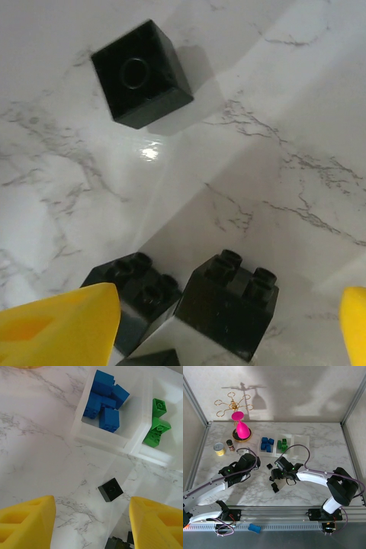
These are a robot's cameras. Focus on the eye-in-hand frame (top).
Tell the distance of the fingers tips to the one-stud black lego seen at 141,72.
roughly 0.094 meters
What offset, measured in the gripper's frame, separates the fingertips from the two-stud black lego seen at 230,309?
Roughly 0.000 meters to the right, 0.010 meters down and 0.006 meters forward.
